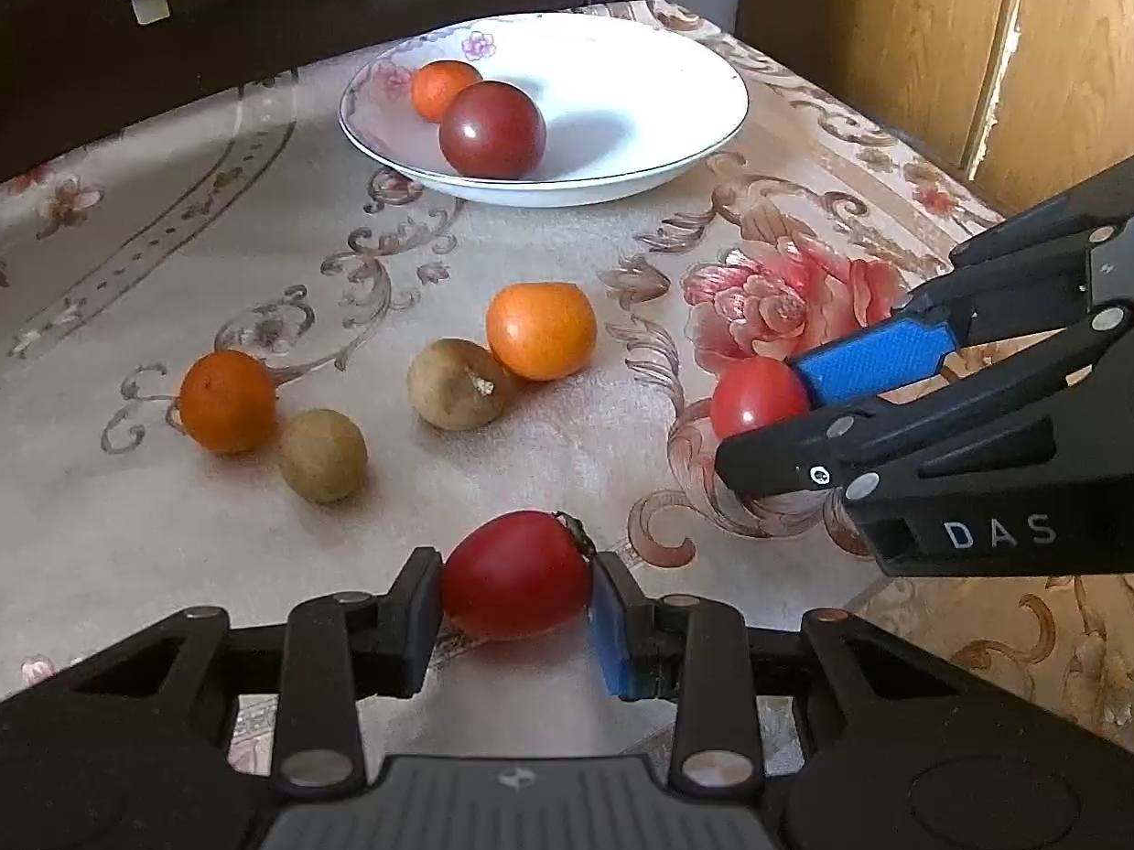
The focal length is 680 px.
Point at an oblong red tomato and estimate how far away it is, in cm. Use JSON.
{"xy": [517, 575], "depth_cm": 13.9}
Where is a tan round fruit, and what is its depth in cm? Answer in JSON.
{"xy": [324, 451], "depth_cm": 17.7}
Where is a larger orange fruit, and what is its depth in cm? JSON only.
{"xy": [227, 393], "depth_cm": 18.6}
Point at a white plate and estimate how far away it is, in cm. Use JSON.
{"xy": [634, 104], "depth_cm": 31.5}
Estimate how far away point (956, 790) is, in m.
0.05
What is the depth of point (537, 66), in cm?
33.7
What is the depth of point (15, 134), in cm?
28.5
